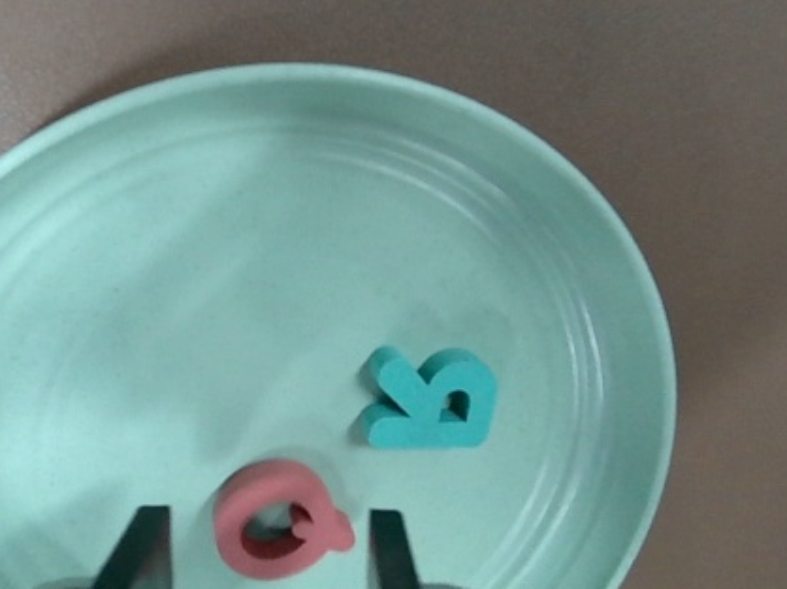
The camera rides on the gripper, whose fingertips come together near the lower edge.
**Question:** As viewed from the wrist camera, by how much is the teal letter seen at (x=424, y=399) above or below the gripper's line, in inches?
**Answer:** up by 1.3 inches

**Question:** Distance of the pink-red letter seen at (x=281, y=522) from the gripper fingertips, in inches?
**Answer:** 1.4 inches

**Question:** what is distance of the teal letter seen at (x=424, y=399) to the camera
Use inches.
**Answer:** 7.4 inches

